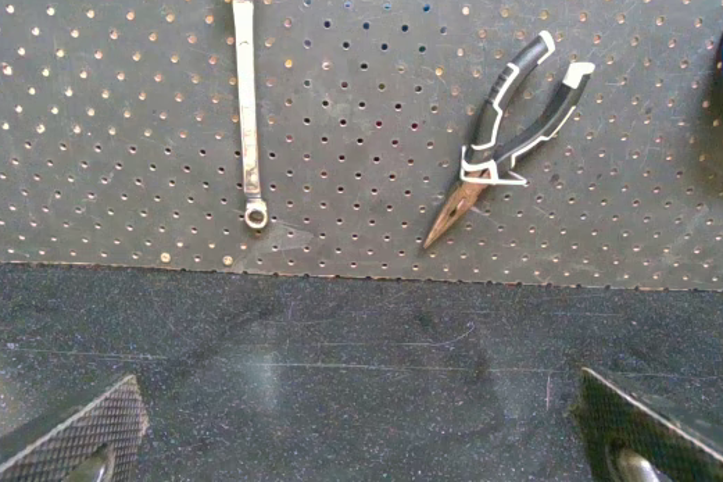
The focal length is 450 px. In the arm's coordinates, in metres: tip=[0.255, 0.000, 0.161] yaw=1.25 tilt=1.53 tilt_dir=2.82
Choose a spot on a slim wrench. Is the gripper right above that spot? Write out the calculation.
Slim wrench: pixel (247, 107)
Spot straight below the gripper: below the picture
Gap right in the picture: about -0.085 m
Gap up in the picture: about 0.242 m
Picture right, in the arm's axes = (cos(yaw), sin(yaw)) = (cos(1.25), sin(1.25)) = (0.315, 0.949)
Picture up, in the arm's axes = (-sin(yaw), cos(yaw)) = (-0.949, 0.315)
Move = gap right * picture right + gap up * picture up = -0.085 * (0.315, 0.949) + 0.242 * (-0.949, 0.315) = (-0.256, -0.004) m
New position = tip + move = (0.255, 0.000) + (-0.256, -0.004) = (-0.001, -0.004) m
Distance to move = sqrt((-0.256)^2 + (-0.004)^2) = 0.256 m
Lined up (within 0.02 m)? 0.256 >= 0.02, so no
